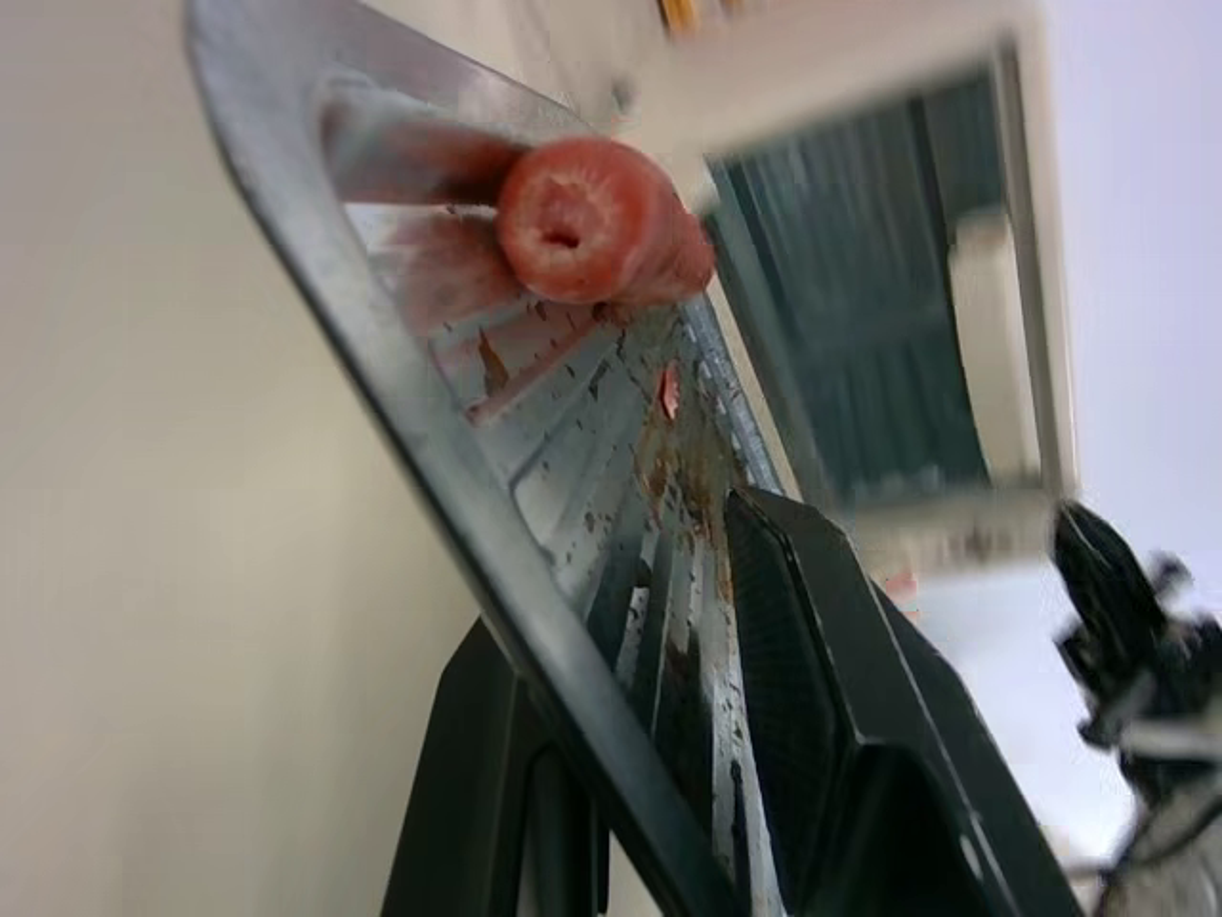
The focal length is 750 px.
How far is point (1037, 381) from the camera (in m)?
0.420
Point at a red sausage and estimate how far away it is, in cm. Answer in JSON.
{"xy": [596, 228], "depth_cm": 7.3}
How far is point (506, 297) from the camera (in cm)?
7.8
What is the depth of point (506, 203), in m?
0.075
